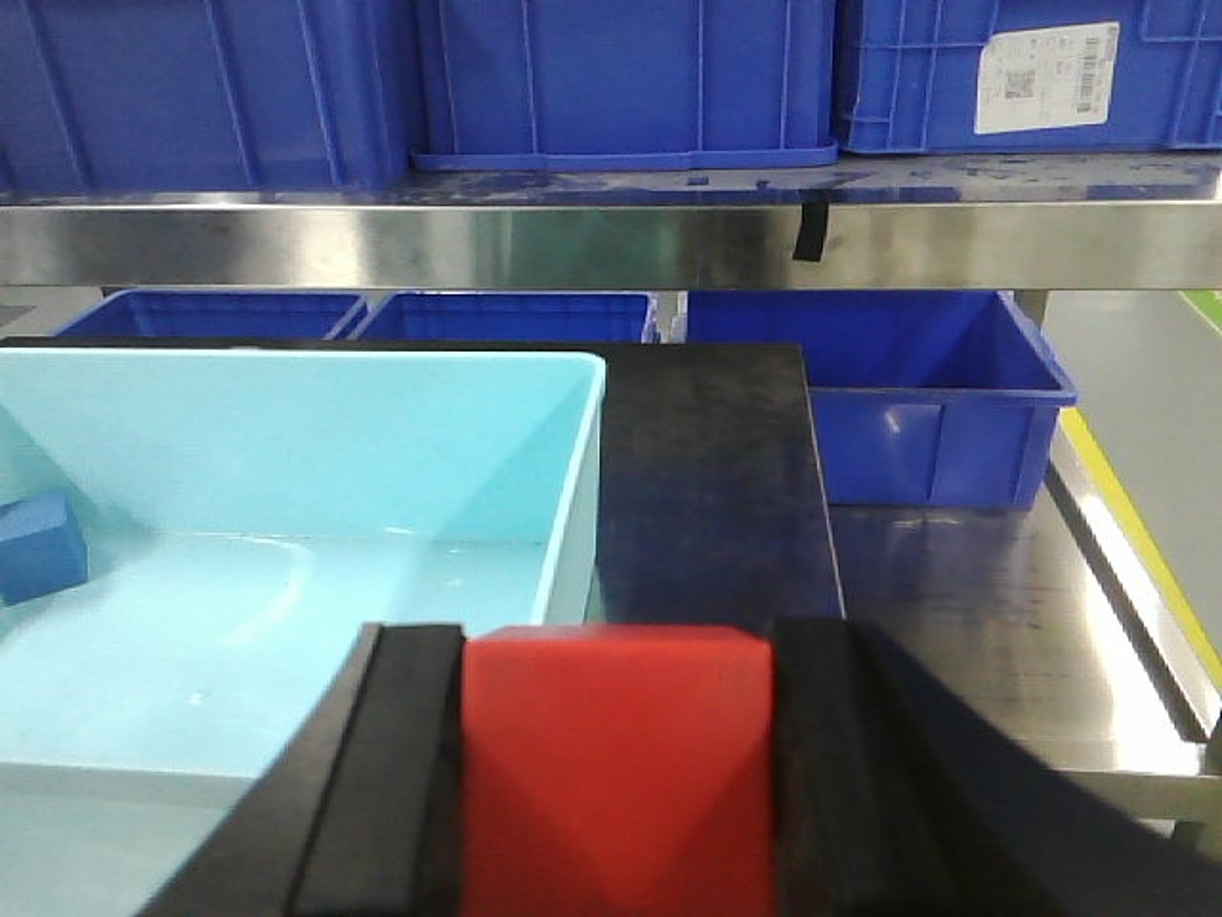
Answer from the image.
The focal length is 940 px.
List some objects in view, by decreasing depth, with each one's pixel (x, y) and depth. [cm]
blue plastic bin: [165, 314]; 150.3 cm
blue plastic bin: [405, 316]; 142.9 cm
blue plastic bin: [919, 398]; 112.4 cm
blue plastic bin: [554, 85]; 76.4 cm
blue plastic bin: [913, 75]; 74.5 cm
blue plastic bin: [98, 96]; 69.6 cm
light blue plastic bin: [243, 514]; 47.9 cm
blue block: [42, 547]; 43.7 cm

